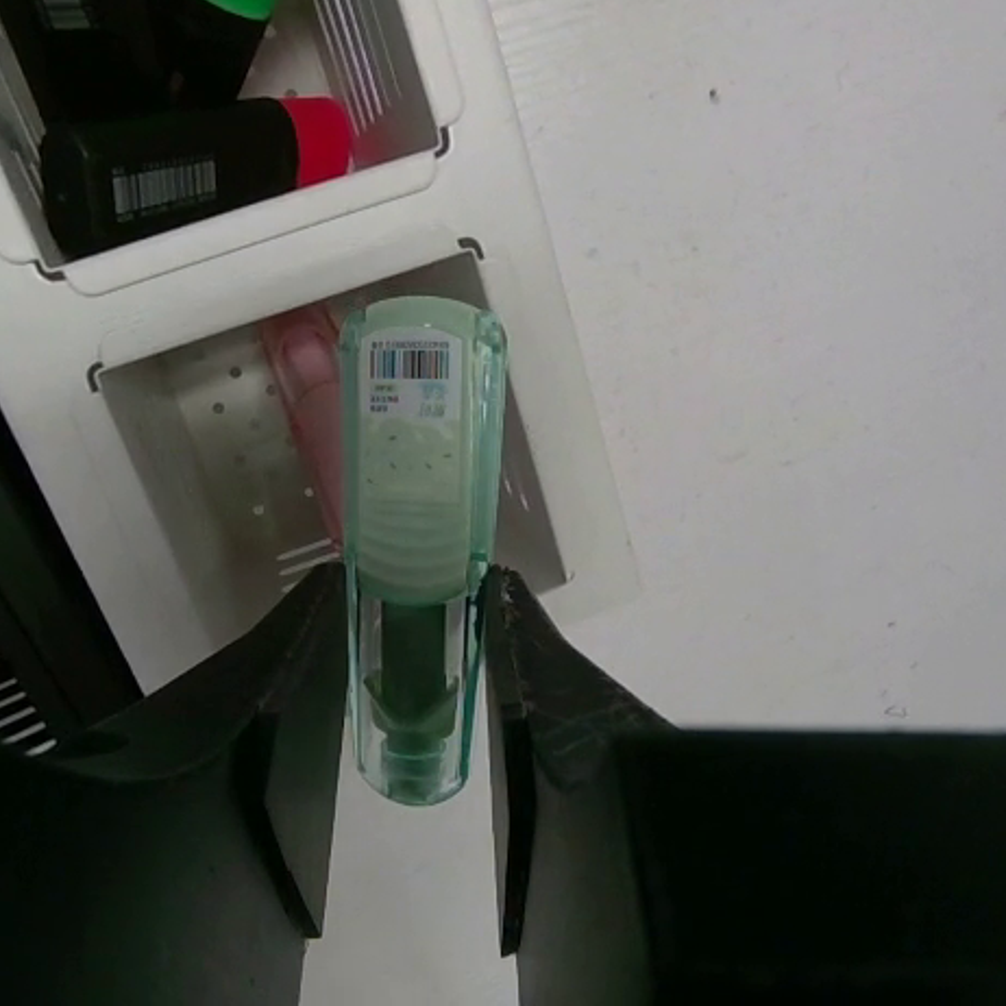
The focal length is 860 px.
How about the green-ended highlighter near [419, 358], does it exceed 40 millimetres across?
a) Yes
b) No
b
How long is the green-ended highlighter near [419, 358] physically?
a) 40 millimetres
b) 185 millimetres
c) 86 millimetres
c
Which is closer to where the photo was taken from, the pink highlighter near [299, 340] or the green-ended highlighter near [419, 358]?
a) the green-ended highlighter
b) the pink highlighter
a
